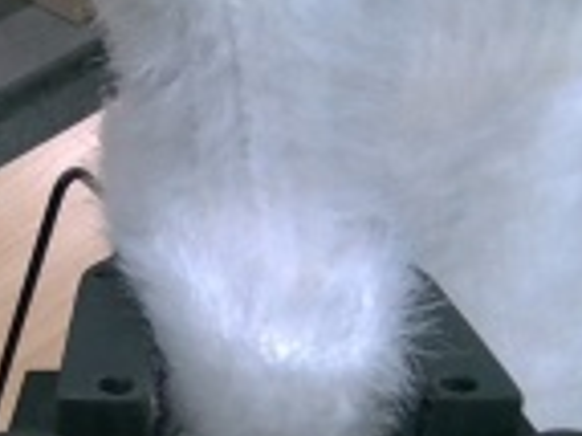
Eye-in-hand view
At which pixel can you see the white fabric, and how far away, in cm? If it isn't there, say 'missing'.
(x=518, y=50), 10 centimetres

Which is farther from the spot the photo was taken from, the spot at (x=563, y=91) or the spot at (x=54, y=22)? Answer in a sentence.
Between the spot at (x=563, y=91) and the spot at (x=54, y=22), the one lying at greater depth is the spot at (x=54, y=22).

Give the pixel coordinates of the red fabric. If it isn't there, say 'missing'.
missing

